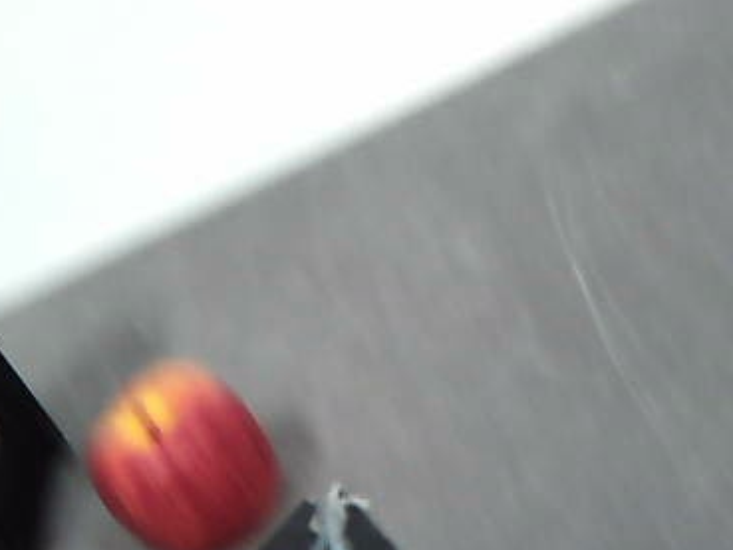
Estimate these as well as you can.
please estimate depth for the surface at [674, 86]
=> 0.590 metres
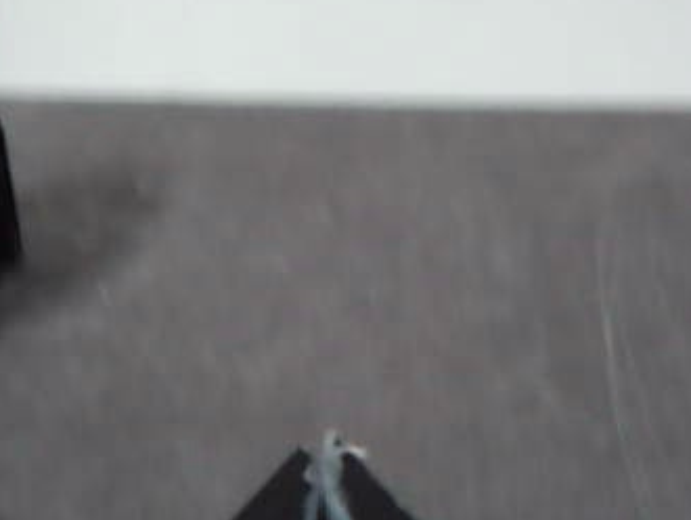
please estimate depth for the surface at [398, 428]
=> 0.373 metres
